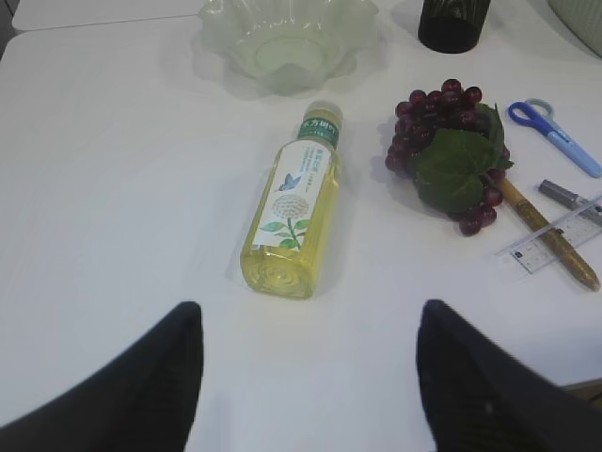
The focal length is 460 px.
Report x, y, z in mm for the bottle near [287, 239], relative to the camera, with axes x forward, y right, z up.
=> (351, -11, -22)
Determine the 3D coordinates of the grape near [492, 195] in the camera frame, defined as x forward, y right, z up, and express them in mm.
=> (418, 171, 14)
